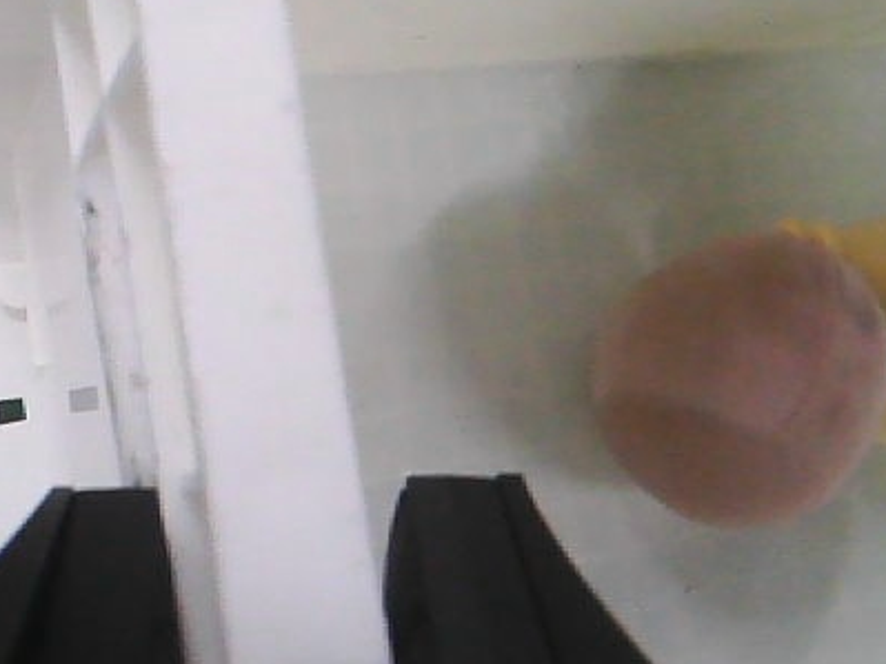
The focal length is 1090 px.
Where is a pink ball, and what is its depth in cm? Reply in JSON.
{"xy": [742, 365], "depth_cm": 28.4}
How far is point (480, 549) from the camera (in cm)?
9.2
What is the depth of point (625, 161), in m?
0.377
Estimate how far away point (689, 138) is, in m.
0.388
